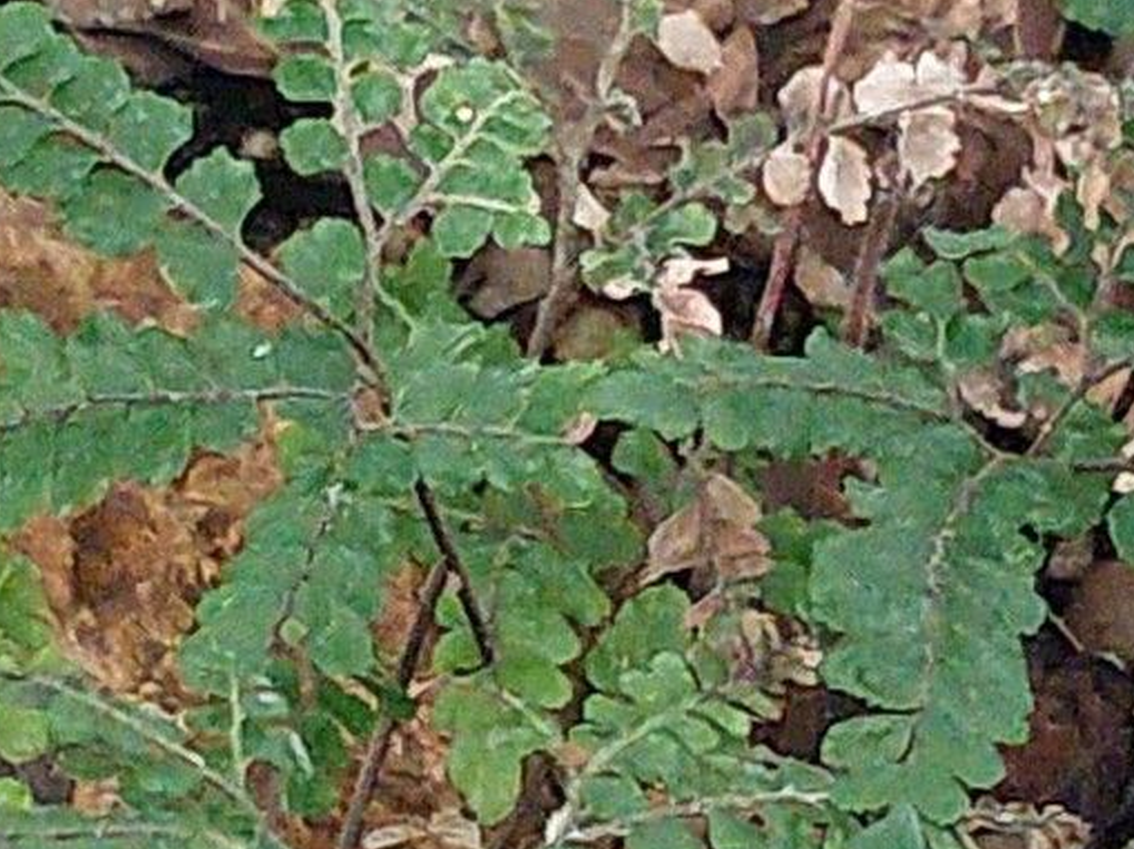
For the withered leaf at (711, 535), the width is 1.4 cm.
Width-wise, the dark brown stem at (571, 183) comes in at 0.3 cm.
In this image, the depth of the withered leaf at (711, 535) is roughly 55.2 cm.
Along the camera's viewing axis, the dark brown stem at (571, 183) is 51.2 cm out.
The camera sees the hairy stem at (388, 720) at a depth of 50.9 cm.
